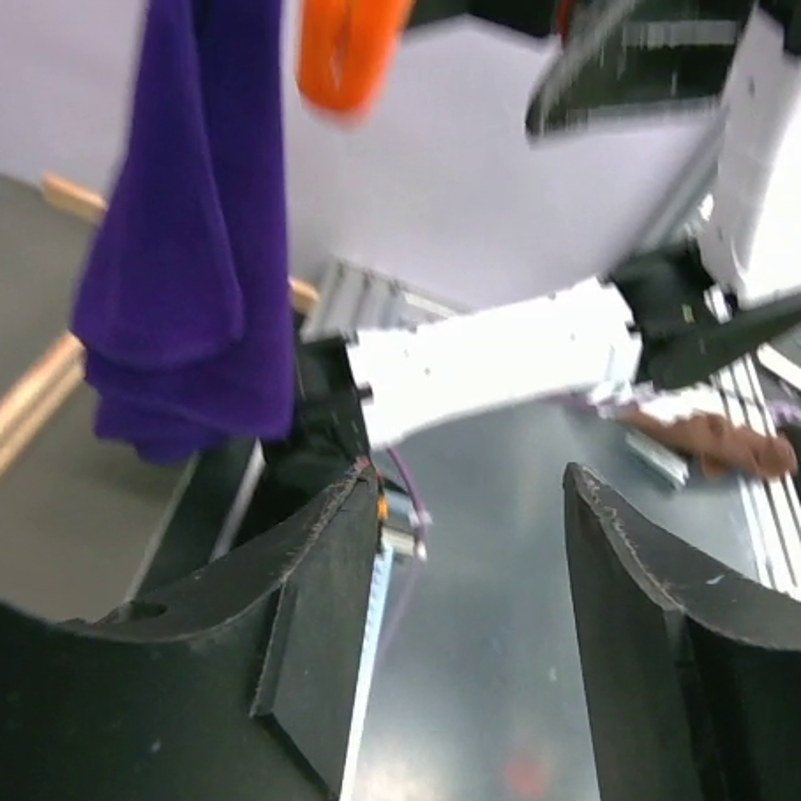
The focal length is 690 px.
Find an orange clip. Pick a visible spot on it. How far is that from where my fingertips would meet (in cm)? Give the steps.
Where the fingertips would meet: pixel (468, 481), depth ≈ 14.9 cm
Orange clip: pixel (350, 30), depth ≈ 14.9 cm
Forward = object depth − fingertip depth = 14.9 − 14.9 = 0.0 cm
Right of the fingertips ≈ -2.6 cm
Down from the fingertips ≈ -9.8 cm
Straight-line distance = √(forward² + right² + down²) = √(0.0² + (-2.6)² + (-9.8)²) = 10.1 cm
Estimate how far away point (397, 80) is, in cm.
60.0
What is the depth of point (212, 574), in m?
0.089
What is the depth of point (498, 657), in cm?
52.9
